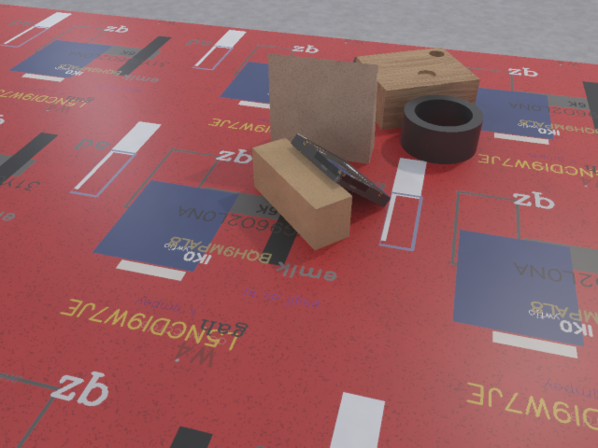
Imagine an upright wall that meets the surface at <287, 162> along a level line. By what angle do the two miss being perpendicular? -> 0°
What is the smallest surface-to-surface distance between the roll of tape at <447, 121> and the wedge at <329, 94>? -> 4 cm
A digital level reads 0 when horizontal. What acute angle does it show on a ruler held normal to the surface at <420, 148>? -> 0°
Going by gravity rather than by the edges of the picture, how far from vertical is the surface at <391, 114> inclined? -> 0°
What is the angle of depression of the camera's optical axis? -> 39°
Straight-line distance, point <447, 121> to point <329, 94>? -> 20 cm
